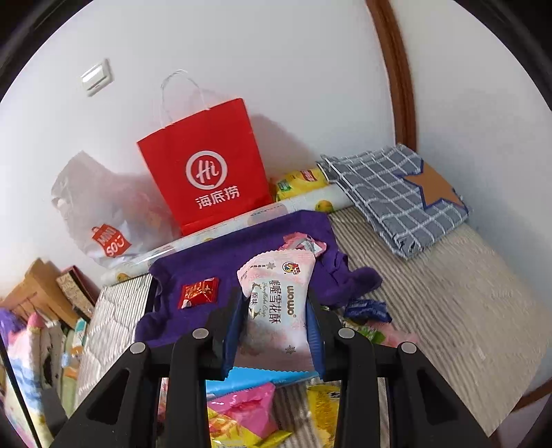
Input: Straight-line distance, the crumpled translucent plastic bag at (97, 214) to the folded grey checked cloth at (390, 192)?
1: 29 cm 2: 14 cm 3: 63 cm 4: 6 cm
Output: 3: 63 cm
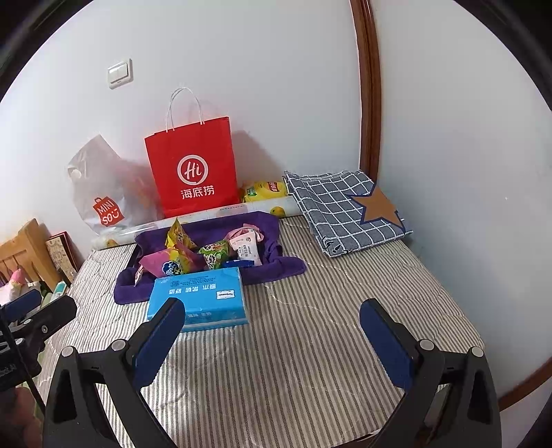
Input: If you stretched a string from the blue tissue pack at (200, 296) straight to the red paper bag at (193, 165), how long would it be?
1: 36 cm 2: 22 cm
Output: 1: 36 cm
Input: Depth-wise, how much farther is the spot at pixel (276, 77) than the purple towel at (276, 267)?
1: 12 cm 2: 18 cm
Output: 1: 12 cm
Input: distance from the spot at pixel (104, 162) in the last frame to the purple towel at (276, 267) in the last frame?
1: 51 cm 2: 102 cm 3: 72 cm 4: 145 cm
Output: 1: 51 cm
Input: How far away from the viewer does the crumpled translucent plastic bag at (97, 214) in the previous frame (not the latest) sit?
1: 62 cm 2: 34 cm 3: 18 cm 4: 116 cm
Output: 2: 34 cm
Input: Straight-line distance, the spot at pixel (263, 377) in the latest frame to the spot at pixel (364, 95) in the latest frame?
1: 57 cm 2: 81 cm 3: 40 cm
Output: 2: 81 cm
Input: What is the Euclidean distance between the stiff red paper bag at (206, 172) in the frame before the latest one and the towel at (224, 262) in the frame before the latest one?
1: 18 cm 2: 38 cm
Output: 1: 18 cm
